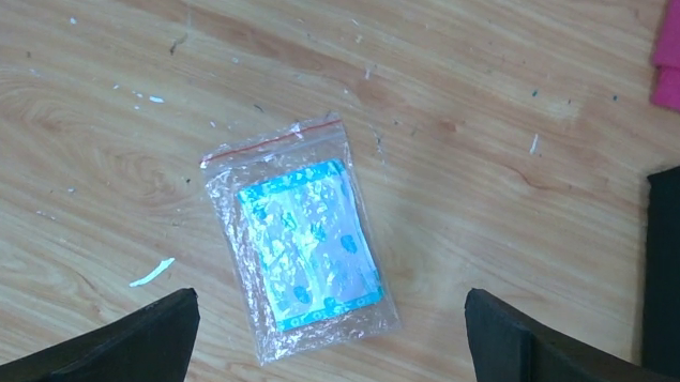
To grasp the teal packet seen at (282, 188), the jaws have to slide left.
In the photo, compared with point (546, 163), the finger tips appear lower.
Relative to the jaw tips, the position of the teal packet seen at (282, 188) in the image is higher.
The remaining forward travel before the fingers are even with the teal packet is 5 inches.
